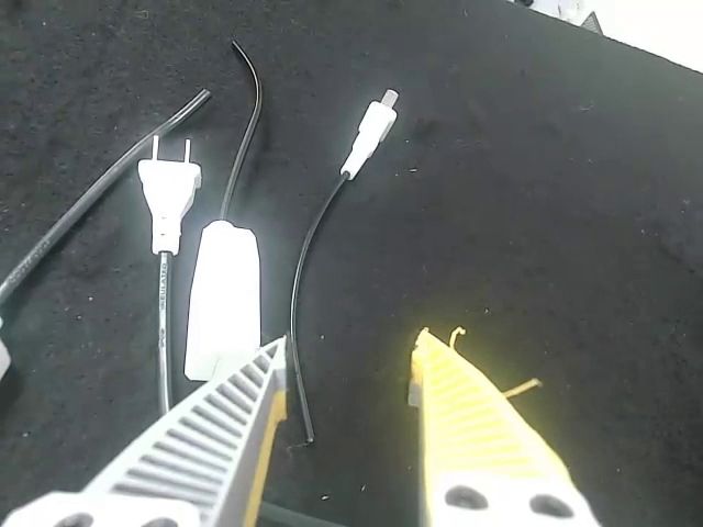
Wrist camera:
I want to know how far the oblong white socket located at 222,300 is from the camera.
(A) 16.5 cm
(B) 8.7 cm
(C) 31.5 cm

(A) 16.5 cm

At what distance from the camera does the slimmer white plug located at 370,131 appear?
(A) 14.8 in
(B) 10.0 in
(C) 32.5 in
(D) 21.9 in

(B) 10.0 in

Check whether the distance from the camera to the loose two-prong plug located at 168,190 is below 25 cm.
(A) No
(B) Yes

(B) Yes

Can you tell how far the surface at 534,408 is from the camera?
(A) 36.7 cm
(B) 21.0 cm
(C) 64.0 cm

(B) 21.0 cm

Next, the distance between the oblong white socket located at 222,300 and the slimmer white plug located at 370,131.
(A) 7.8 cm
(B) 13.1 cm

(B) 13.1 cm

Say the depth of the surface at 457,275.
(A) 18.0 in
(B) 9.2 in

(B) 9.2 in

